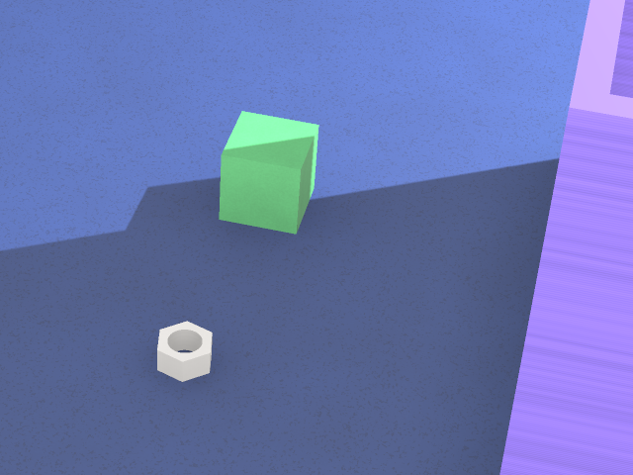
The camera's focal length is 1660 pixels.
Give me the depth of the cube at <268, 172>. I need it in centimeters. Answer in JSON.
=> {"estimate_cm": 66.0}
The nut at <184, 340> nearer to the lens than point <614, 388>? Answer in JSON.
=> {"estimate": false}
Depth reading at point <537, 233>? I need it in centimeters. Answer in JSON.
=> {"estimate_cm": 68.6}
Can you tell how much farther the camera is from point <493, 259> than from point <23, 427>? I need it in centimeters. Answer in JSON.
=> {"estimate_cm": 8.9}
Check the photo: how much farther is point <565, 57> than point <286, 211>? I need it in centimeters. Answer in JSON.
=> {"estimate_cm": 12.5}
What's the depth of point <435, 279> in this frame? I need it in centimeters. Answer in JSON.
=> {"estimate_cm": 65.9}
